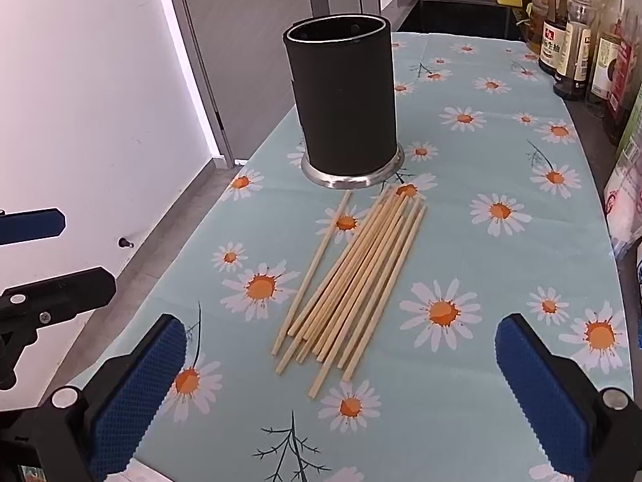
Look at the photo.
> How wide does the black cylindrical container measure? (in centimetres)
about 9.9 centimeters
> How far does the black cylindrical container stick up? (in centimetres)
about 16.0 centimeters
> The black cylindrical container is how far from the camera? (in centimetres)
about 32.6 centimeters
